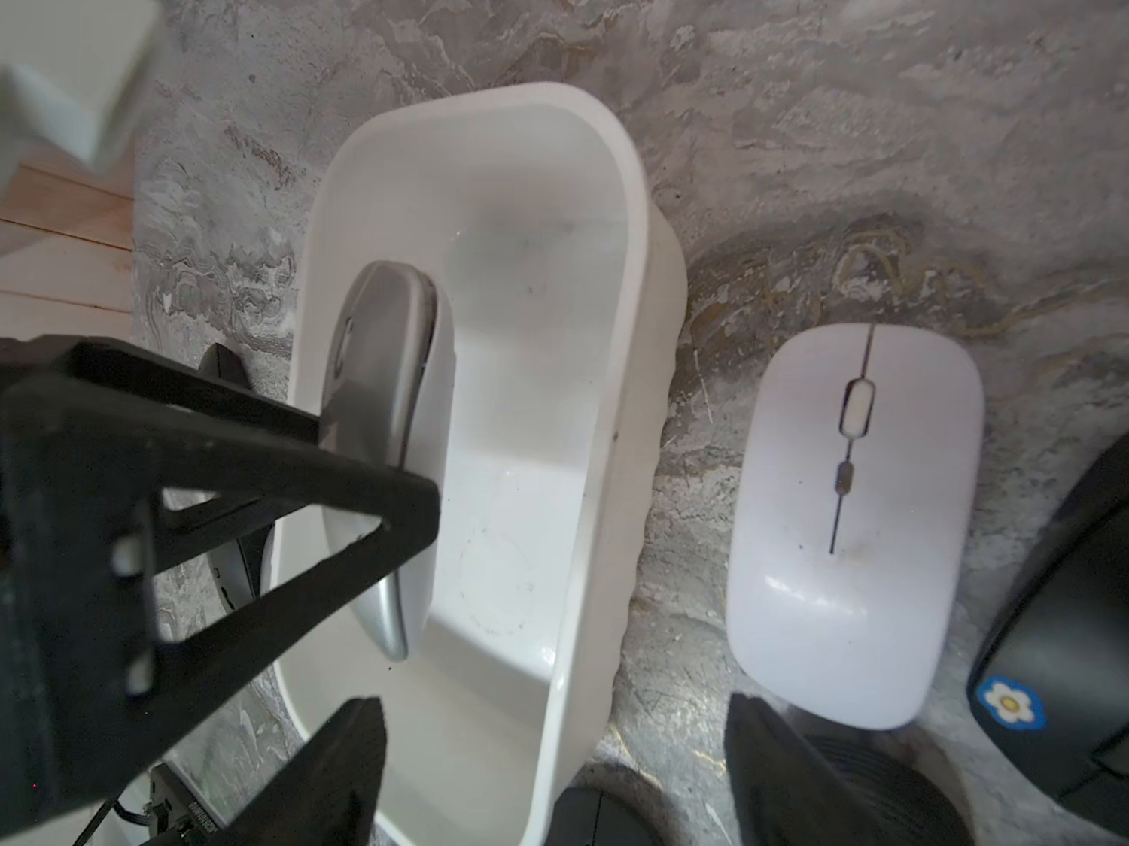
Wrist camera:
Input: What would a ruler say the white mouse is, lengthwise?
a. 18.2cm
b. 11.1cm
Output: b.
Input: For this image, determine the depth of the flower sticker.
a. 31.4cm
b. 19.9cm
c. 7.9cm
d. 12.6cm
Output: d.
